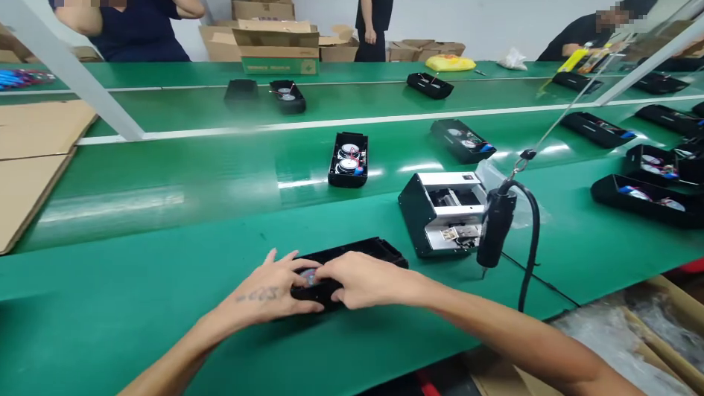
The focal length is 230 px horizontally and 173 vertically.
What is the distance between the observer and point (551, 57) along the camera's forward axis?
187.6cm

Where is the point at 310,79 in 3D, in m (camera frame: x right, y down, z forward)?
(-0.202, -0.773, 1.059)

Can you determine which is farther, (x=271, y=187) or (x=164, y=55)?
(x=164, y=55)

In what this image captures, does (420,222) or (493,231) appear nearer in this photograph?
(493,231)

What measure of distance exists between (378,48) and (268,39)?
1.212 m

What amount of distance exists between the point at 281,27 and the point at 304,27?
145 mm

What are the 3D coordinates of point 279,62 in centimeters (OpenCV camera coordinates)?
(-33.7, -83.7, 99.0)

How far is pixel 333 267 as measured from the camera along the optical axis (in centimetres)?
32.4

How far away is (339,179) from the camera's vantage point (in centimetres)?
57.3

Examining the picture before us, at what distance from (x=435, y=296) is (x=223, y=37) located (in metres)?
1.429

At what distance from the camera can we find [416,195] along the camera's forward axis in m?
0.472

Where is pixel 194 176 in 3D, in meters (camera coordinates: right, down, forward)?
(-0.405, -0.074, 0.594)

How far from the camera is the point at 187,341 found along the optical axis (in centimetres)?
27.8

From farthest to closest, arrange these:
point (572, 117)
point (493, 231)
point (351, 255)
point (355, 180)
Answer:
point (572, 117), point (355, 180), point (493, 231), point (351, 255)

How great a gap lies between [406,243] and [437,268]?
0.270 ft

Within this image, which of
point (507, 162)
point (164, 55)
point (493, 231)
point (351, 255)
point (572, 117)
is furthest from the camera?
point (164, 55)

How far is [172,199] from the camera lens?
1.759 feet

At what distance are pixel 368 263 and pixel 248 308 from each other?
0.157m

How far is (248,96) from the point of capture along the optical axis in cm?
79.6

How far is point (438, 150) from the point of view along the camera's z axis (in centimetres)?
86.3

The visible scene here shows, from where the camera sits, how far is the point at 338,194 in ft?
2.032

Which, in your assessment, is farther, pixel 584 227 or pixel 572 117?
pixel 572 117

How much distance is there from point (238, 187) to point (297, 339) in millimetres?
417
